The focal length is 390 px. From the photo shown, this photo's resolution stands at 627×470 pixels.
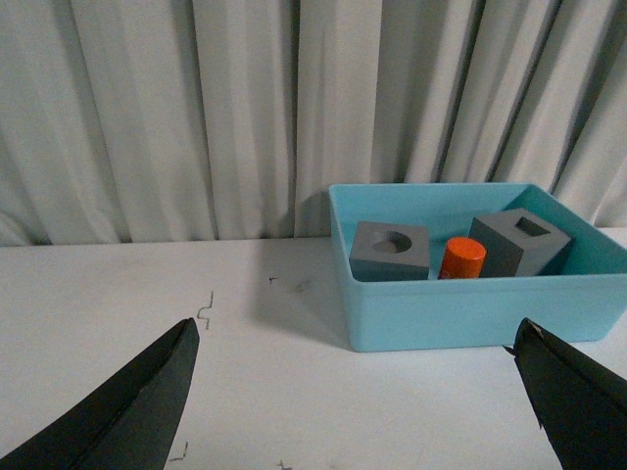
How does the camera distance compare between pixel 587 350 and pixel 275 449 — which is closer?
pixel 275 449

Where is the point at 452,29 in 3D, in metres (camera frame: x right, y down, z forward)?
(0.176, -0.268, 0.492)

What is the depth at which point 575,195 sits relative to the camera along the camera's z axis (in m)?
0.641

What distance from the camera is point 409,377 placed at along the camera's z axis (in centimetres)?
41.0

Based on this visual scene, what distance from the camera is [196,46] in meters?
0.487

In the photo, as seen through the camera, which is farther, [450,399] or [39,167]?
[39,167]

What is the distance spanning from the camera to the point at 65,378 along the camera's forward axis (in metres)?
0.406

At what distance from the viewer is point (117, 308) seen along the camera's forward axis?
49.6 centimetres

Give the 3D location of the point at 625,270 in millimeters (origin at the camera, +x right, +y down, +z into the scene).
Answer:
(345, 33, 428)

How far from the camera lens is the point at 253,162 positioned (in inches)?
22.13

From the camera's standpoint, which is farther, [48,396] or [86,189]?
[86,189]

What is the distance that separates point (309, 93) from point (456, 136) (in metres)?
0.231

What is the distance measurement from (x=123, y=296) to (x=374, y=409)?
13.86 inches

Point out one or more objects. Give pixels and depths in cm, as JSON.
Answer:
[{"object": "orange cylinder", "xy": [461, 258], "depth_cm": 44.9}, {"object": "round-recess cube", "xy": [392, 252], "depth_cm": 47.3}, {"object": "blue box", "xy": [459, 311], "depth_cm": 40.4}]

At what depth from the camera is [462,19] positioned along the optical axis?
1.602 feet

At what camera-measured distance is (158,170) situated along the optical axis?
556 millimetres

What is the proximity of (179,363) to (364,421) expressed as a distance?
1.058 ft

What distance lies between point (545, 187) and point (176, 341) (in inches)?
27.35
